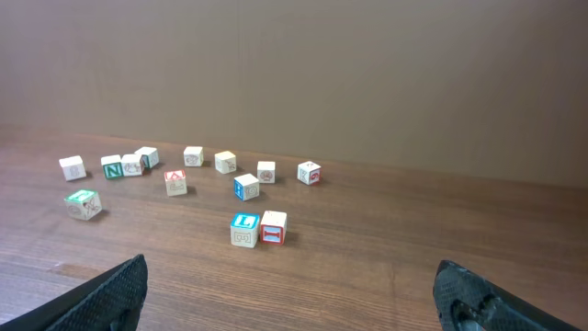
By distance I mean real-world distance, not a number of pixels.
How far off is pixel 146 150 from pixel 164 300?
34.0cm

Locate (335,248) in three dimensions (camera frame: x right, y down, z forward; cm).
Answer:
(5.8, 10.8, 38.5)

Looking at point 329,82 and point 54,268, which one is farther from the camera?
point 329,82

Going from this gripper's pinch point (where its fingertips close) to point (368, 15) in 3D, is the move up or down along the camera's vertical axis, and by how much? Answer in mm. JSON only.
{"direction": "up", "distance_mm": 290}

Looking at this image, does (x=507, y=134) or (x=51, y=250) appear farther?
(x=507, y=134)

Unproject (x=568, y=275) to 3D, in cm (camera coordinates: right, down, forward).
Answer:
(33.8, 13.5, 36.0)

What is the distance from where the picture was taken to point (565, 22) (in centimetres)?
46.5

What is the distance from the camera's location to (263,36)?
549 millimetres

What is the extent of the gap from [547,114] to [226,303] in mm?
613

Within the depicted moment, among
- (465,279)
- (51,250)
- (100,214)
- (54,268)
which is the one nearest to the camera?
(465,279)

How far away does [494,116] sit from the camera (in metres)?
0.542

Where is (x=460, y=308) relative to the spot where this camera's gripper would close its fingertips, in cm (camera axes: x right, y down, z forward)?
(4.7, 0.5, -1.4)

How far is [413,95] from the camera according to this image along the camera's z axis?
1.803 ft

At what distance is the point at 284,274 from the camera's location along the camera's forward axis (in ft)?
1.121

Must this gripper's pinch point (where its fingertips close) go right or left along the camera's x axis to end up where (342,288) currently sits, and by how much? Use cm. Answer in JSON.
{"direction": "right", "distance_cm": 5.7}

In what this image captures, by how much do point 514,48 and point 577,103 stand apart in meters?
0.152

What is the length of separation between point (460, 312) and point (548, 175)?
0.666 m

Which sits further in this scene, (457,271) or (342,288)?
(342,288)

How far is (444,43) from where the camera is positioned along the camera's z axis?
1.657ft

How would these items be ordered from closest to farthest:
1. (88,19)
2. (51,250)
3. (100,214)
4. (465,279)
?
(465,279), (51,250), (100,214), (88,19)

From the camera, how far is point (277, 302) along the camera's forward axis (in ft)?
1.005

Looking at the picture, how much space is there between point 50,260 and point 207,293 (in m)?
0.195

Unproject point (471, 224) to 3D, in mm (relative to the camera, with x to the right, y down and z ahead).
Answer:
(273, 90, 446)

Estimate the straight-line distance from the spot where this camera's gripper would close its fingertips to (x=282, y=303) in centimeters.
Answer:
23.7

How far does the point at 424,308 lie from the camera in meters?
0.308

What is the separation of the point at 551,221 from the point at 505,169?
141mm

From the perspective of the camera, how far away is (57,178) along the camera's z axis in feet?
1.671
